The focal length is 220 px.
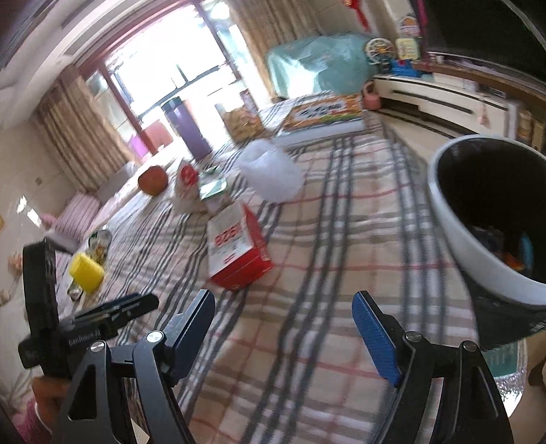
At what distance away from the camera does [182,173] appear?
0.302 m

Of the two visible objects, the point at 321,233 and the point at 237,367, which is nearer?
the point at 237,367

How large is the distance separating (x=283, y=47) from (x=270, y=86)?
1.680ft

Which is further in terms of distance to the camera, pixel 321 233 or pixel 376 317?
pixel 321 233

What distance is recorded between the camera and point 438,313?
0.318ft

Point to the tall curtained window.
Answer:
[170,79]

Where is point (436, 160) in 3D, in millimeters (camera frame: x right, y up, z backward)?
(156, 62, -161)

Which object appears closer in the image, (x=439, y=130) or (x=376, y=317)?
(x=376, y=317)

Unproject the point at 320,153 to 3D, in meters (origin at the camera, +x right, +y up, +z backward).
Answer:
(0.065, 0.095, -0.287)

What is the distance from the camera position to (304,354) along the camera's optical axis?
4.82 inches

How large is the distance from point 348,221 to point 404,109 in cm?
168.7

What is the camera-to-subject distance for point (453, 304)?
9.5cm

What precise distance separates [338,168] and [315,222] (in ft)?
0.262

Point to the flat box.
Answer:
(237,249)

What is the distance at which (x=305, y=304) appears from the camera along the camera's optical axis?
0.499 ft

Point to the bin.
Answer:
(490, 217)

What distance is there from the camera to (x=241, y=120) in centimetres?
47.4

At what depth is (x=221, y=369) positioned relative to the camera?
0.138 metres

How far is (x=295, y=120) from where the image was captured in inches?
15.07

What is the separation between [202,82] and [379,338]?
4168 millimetres
